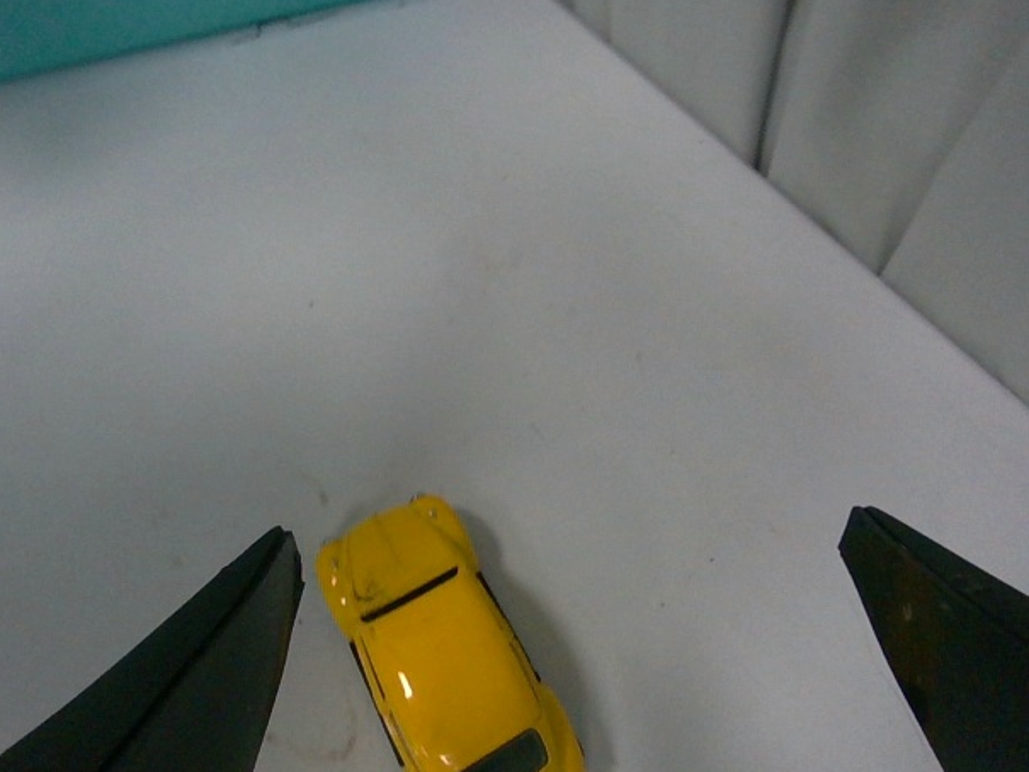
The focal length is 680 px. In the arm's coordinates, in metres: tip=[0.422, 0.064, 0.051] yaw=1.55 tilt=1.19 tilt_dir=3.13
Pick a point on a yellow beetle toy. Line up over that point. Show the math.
Yellow beetle toy: pixel (441, 648)
Going straight down, the gripper lands at: (517, 687)
Offset right in the image ≈ -0.019 m
Offset up in the image ≈ 0.010 m
Image right, in the arm's axes = (cos(yaw), sin(yaw)) = (cos(1.55), sin(1.55)) = (0.021, 1.000)
Image up, in the arm's axes = (-sin(yaw), cos(yaw)) = (-1.000, 0.021)
Move = offset right · image right + offset up · image up = -0.019 · (0.021, 1.000) + 0.010 · (-1.000, 0.021) = (-0.010, -0.019) m
New position = tip + move = (0.422, 0.064) + (-0.010, -0.019) = (0.412, 0.045) m
Length of the move = √((-0.010)² + (-0.019)²) = 0.021 m
Lined up already (within 0.02 m)? 0.021 ≥ 0.02, so no
